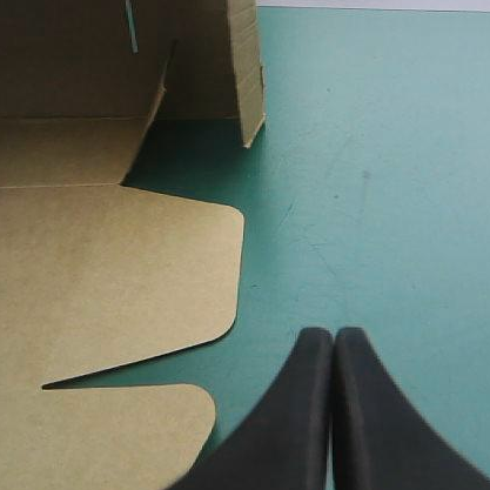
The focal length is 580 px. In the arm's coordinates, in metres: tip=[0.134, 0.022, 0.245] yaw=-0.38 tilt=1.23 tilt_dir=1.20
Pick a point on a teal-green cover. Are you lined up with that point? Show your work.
Teal-green cover: pixel (478, 196)
Going straight down, the gripper lands: below the picture
Offset right in the picture ≈ 0.114 m
Offset up in the picture ≈ 0.276 m
Picture right, in the arm's axes = (cos(yaw), sin(yaw)) = (cos(-0.38), sin(-0.38)) = (0.929, -0.371)
Picture up, in the arm's axes = (-sin(yaw), cos(yaw)) = (0.371, 0.929)
Move = offset right × picture right + offset up × picture up = 0.114 × (0.929, -0.371) + 0.276 × (0.371, 0.929) = (0.208, 0.214) m
New position = tip + move = (0.134, 0.022) + (0.208, 0.214) = (0.342, 0.236) m
Length of the move = √(0.208² + 0.214²) = 0.298 m
Lined up (within 0.02 m)? 0.298 ≥ 0.02, so no
